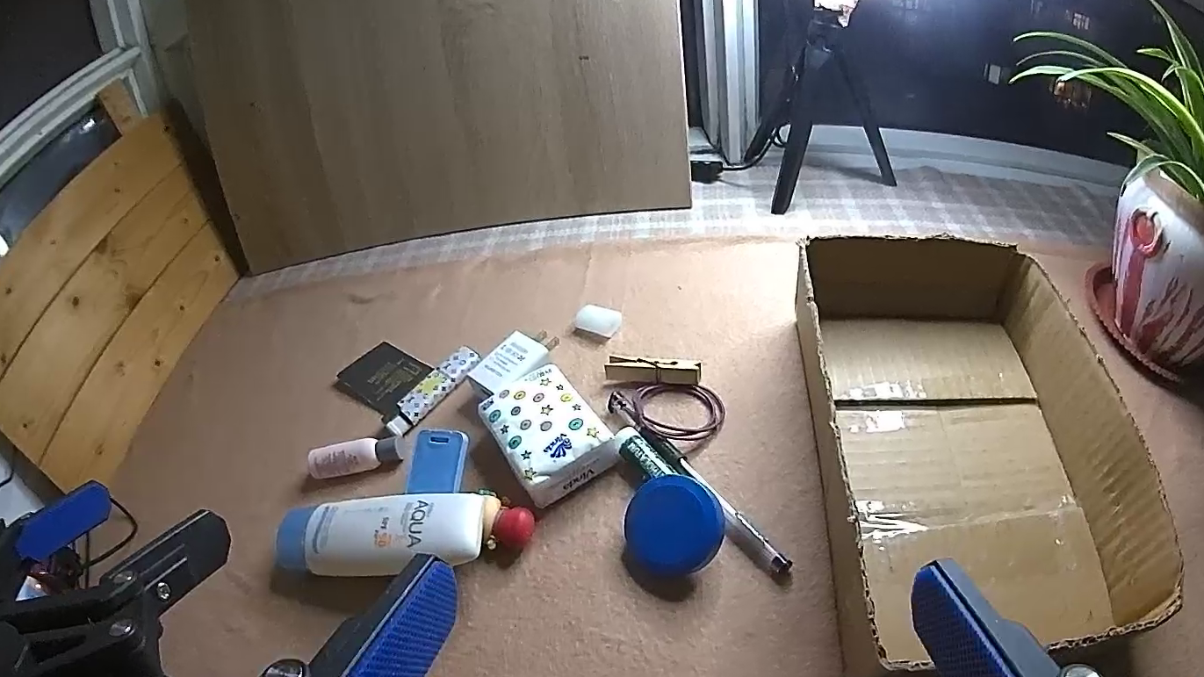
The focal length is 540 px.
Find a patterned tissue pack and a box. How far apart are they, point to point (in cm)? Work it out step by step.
Patterned tissue pack: pixel (549, 434), depth ≈ 28.4 cm
Box: pixel (978, 438), depth ≈ 28.8 cm
Offset in the image plane ≈ 24.7 cm
Depth offset = 28.8 − 28.4 = 0.4 cm
Distance = √(offset in the image plane² + depth offset²) = √(24.7² + 0.4²) = 24.7 cm
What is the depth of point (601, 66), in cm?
39.5
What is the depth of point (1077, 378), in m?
0.261
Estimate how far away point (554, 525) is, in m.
0.279
